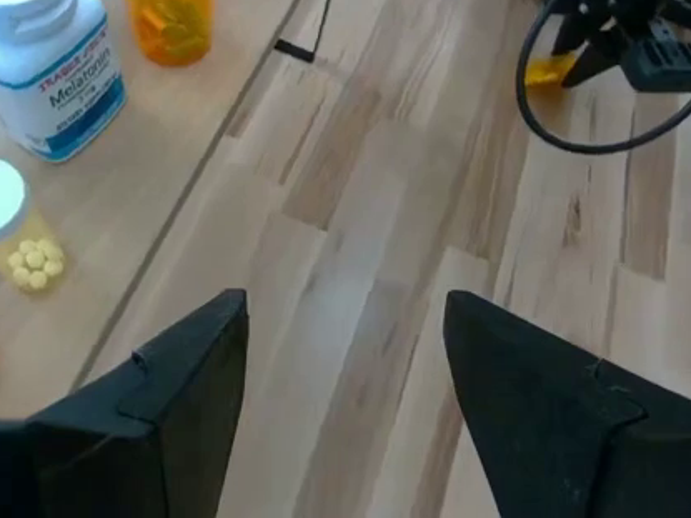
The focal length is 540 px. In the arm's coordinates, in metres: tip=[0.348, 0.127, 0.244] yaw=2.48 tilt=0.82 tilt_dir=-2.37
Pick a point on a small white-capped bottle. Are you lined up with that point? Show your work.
Small white-capped bottle: pixel (29, 37)
Going straight down, the gripper lands at: (270, 433)
Error right in the image ≈ -0.097 m
Error up in the image ≈ 0.102 m
Image right, in the arm's axes = (cos(yaw), sin(yaw)) = (cos(2.48), sin(2.48)) = (-0.789, 0.614)
Image up, in the arm's axes = (-sin(yaw), cos(yaw)) = (-0.614, -0.789)
Move = error right · image right + error up · image up = -0.097 · (-0.789, 0.614) + 0.102 · (-0.614, -0.789) = (0.014, -0.140) m
Target = tip + move = (0.348, 0.127) + (0.014, -0.140) = (0.362, -0.013) m
Length of the move = √(0.014² + (-0.140)²) = 0.141 m
Lined up (within 0.02 m)? 0.141 ≥ 0.02, so no
